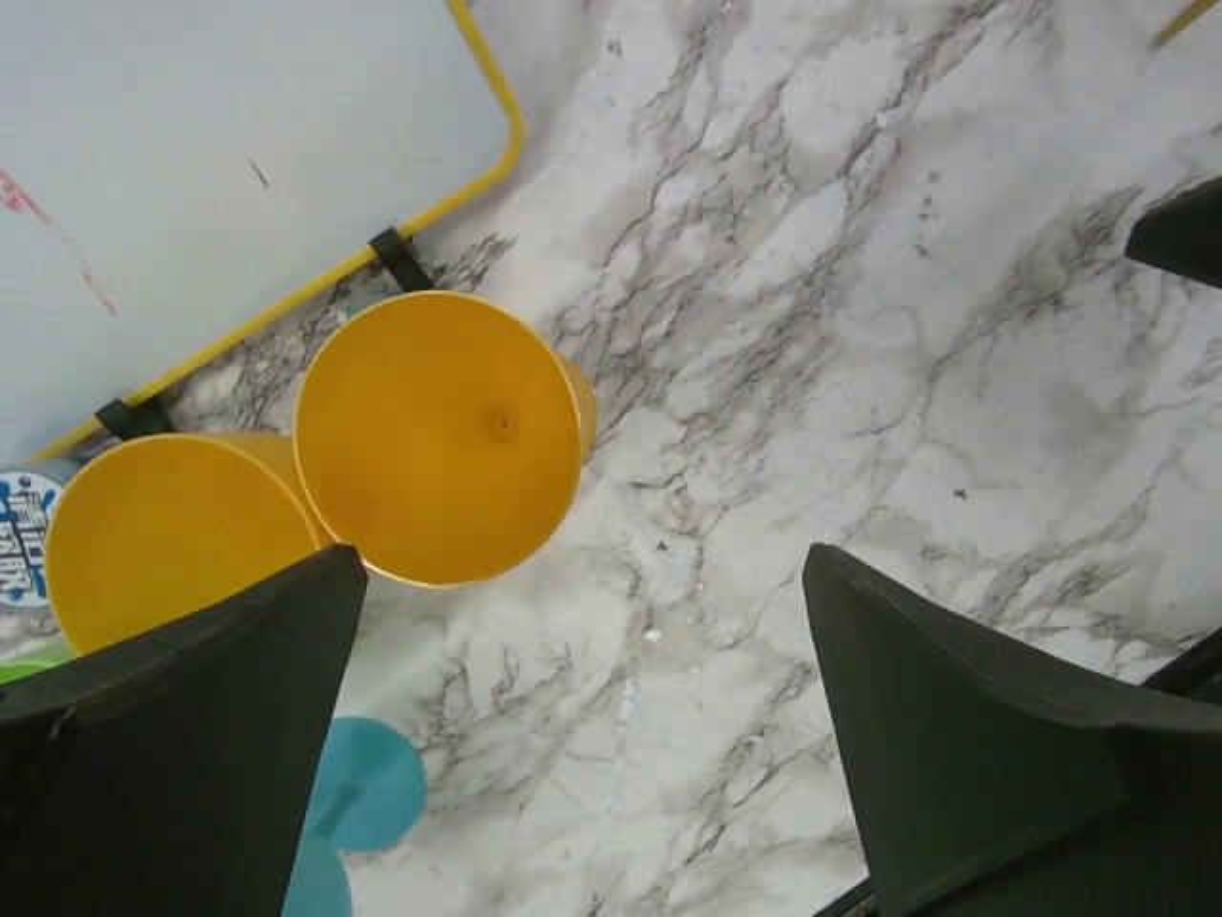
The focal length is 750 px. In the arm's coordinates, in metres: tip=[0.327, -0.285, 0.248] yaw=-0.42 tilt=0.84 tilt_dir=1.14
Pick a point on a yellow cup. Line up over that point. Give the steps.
Yellow cup: pixel (176, 520)
Going straight down, the gripper lands at: (603, 487)
Error right in the picture ≈ -0.147 m
Error up in the picture ≈ -0.003 m
Picture right, in the arm's axes = (cos(yaw), sin(yaw)) = (cos(-0.42), sin(-0.42)) = (0.913, -0.408)
Picture up, in the arm's axes = (-sin(yaw), cos(yaw)) = (0.408, 0.913)
Move = error right * picture right + error up * picture up = -0.147 * (0.913, -0.408) + (-0.003) * (0.408, 0.913) = (-0.135, 0.057) m
New position = tip + move = (0.327, -0.285) + (-0.135, 0.057) = (0.192, -0.228) m
Distance to move = sqrt((-0.135)^2 + 0.057^2) = 0.147 m
Lined up before moving (within 0.02 m)? 0.147 >= 0.02, so no
